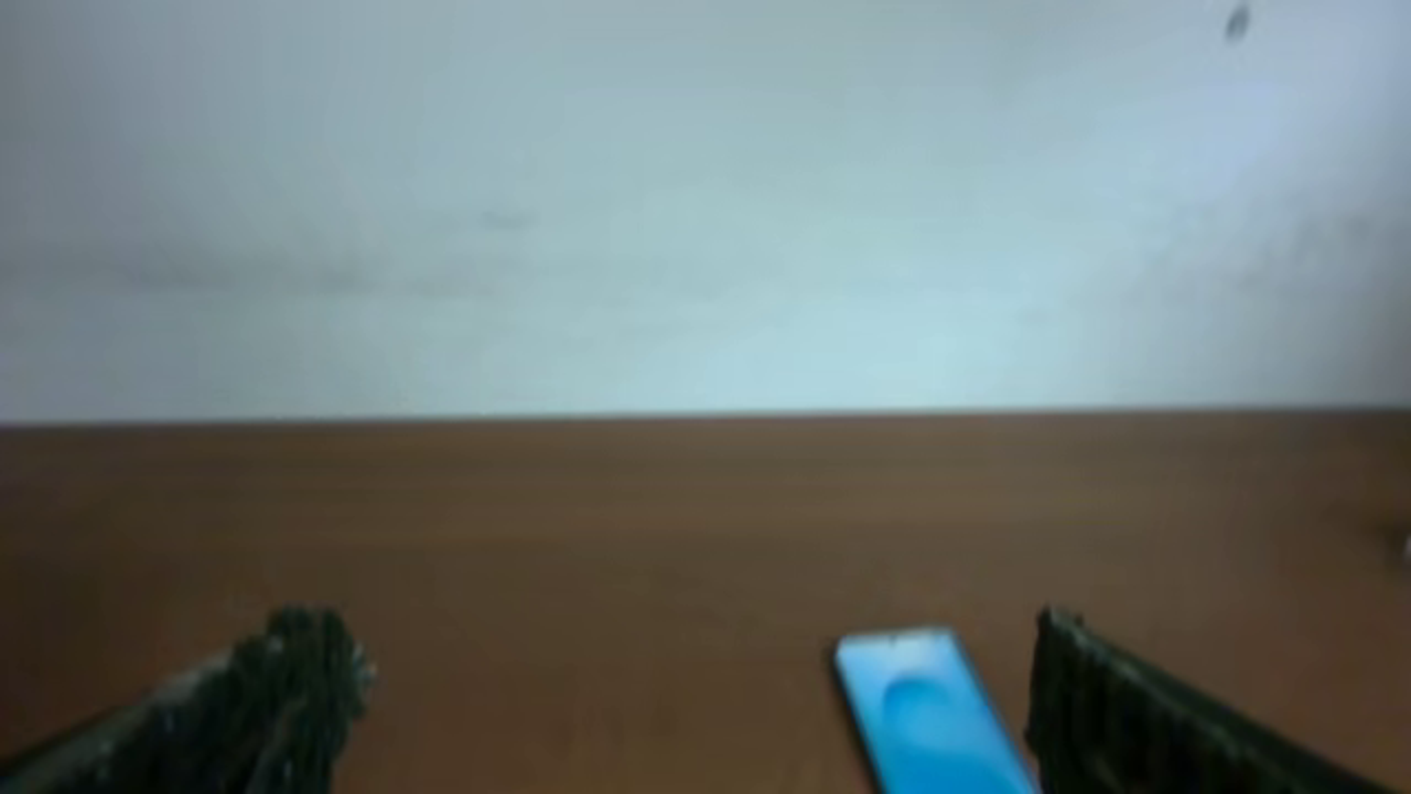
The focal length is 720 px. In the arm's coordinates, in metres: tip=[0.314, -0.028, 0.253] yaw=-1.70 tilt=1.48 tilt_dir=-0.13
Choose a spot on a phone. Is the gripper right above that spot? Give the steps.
Phone: at (933, 735)
Spot straight below the gripper: below the picture
Offset right in the picture ≈ 0.131 m
Offset up in the picture ≈ 0.161 m
Picture right, in the arm's axes = (cos(yaw), sin(yaw)) = (cos(-1.70), sin(-1.70)) = (-0.129, -0.992)
Picture up, in the arm's axes = (-sin(yaw), cos(yaw)) = (0.992, -0.129)
Move = offset right × picture right + offset up × picture up = 0.131 × (-0.129, -0.992) + 0.161 × (0.992, -0.129) = (0.143, -0.151) m
Goal = tip + move = (0.314, -0.028) + (0.143, -0.151) = (0.457, -0.179) m
Length of the move = √(0.143² + (-0.151)²) = 0.208 m
Lined up (within 0.02 m)? 0.208 ≥ 0.02, so no
